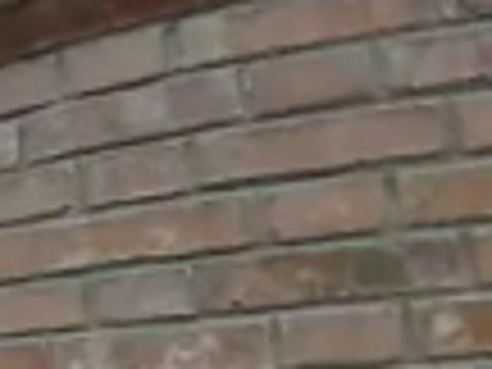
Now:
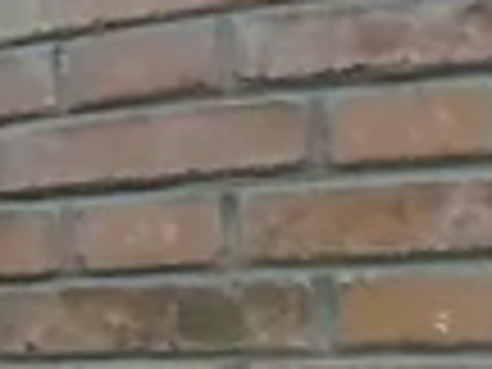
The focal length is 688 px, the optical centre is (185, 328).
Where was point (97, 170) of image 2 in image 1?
[284, 164]
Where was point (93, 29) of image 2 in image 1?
[268, 54]
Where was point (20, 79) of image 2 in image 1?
[211, 95]
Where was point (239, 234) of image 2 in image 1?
[399, 206]
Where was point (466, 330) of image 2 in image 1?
out of view
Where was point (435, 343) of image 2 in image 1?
out of view
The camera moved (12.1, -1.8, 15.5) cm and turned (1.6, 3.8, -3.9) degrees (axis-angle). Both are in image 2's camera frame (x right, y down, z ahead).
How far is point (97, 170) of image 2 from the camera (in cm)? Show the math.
In image 1: (284, 164)
Lens distortion: small
With the camera's turn undone = (284, 164) rotated by (-1.6, -3.8, 3.9) degrees = (247, 191)
Parallax in x = 247 - 97 = 150 px
Pixels from centre = 247 - 185 = 62 px
Depth = (focal length · move right - pixels from centre · move ahead) / parallax = (688 · 12.1 - 62 · 15.5) / 150 = (8324.8 - 961) / 150 = 7363.8 / 150 = 49.1 cm
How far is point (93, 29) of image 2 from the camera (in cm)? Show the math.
In image 1: (268, 54)
Lens distortion: too large to triangulate
Depth ≈ 47.9 cm
